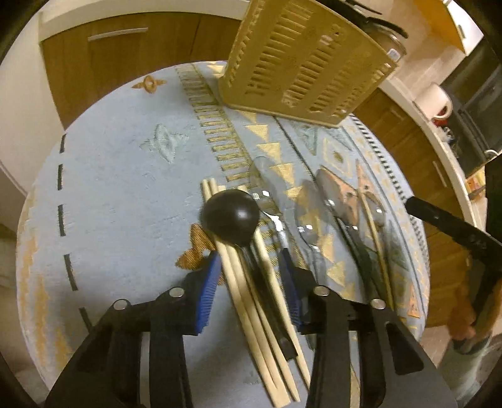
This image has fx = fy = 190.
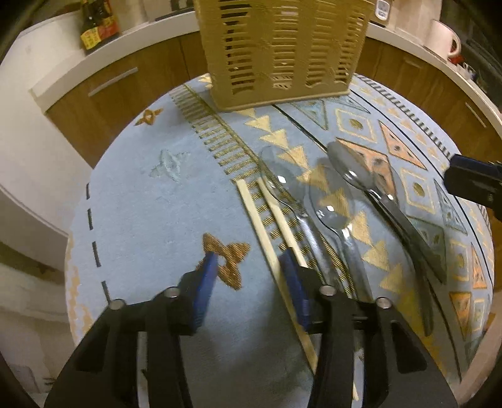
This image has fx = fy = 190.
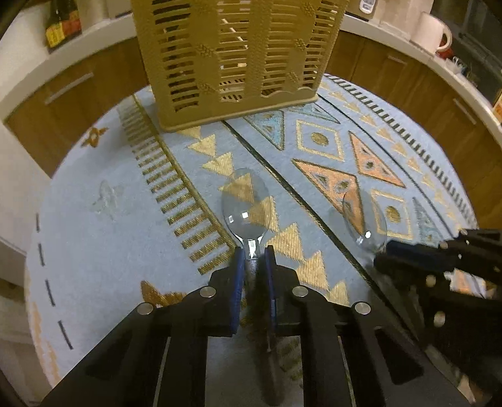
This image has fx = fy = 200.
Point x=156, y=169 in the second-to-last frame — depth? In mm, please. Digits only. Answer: 165
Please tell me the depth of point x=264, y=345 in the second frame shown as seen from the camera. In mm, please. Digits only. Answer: 102
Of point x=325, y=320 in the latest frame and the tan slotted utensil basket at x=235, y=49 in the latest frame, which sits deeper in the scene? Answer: tan slotted utensil basket at x=235, y=49 in the latest frame
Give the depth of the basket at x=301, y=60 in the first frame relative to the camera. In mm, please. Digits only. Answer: 140
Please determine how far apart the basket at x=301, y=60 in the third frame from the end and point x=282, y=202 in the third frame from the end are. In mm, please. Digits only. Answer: 141
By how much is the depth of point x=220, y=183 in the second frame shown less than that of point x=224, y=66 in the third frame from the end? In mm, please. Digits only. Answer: 75
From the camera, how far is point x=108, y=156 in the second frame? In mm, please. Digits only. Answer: 181
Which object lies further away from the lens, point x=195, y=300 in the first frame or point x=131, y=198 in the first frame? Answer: point x=131, y=198 in the first frame
